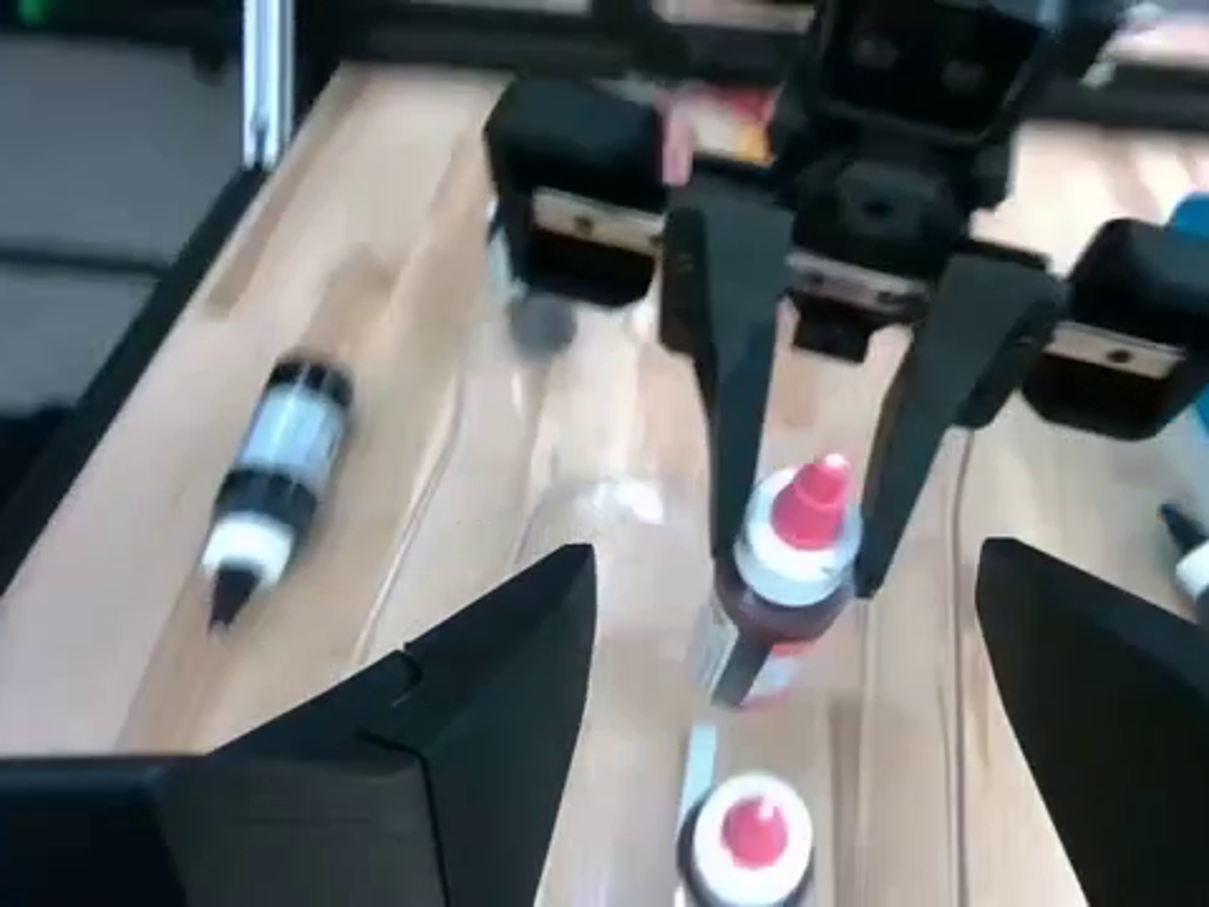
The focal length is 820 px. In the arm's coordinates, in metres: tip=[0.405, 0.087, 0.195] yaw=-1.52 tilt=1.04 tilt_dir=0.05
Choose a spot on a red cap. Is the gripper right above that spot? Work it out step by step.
Red cap: at (809, 507)
Where the gripper would land: (763, 844)
Error right in the picture ≈ 0.006 m
Error up in the picture ≈ 0.038 m
Picture right, in the arm's axes = (cos(yaw), sin(yaw)) = (cos(-1.52), sin(-1.52)) = (0.051, -0.999)
Picture up, in the arm's axes = (-sin(yaw), cos(yaw)) = (0.999, 0.051)
Move = error right * picture right + error up * picture up = 0.006 * (0.051, -0.999) + 0.038 * (0.999, 0.051) = (0.038, -0.004) m
Target = tip + move = (0.405, 0.087) + (0.038, -0.004) = (0.443, 0.083) m
Distance to move = sqrt(0.038^2 + (-0.004)^2) = 0.038 m
Lined up (within 0.02 m)? 0.038 >= 0.02, so no
